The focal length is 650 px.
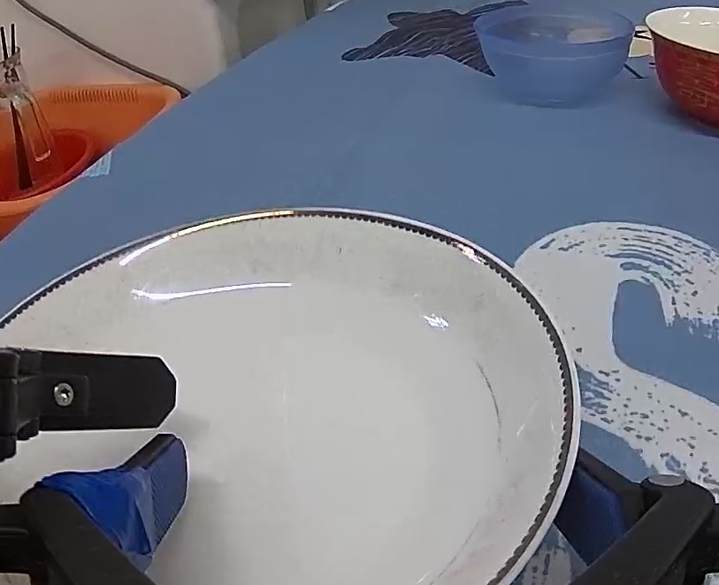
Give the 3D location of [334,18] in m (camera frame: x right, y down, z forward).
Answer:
(-0.025, -0.270, 0.613)

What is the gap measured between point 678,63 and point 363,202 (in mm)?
185

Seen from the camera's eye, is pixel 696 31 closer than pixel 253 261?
No

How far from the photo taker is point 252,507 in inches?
5.77

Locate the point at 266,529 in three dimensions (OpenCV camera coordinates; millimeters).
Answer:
(-21, 53, 141)

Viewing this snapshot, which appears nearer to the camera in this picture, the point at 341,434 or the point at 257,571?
the point at 257,571

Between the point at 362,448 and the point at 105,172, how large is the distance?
0.306 meters

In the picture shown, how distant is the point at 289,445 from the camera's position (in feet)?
0.523

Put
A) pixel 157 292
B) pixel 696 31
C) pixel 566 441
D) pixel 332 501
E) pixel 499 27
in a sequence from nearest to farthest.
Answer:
pixel 566 441
pixel 332 501
pixel 157 292
pixel 696 31
pixel 499 27

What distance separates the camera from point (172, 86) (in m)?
0.731

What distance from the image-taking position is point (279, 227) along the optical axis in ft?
0.656

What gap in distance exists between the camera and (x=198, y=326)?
19.1 cm

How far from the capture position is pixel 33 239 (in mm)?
336

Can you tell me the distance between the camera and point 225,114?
43.5cm

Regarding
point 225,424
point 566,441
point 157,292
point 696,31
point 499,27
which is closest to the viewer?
point 566,441

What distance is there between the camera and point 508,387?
15.0cm

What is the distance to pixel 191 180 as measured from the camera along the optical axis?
1.173 ft

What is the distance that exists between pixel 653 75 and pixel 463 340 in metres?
0.335

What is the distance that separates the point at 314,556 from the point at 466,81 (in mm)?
359

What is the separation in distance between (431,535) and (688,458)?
0.090m

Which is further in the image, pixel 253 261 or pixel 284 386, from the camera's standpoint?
pixel 253 261

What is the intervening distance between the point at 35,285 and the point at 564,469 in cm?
27.1

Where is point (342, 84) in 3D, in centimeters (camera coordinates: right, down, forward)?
(-1.2, -14.5, 44.6)
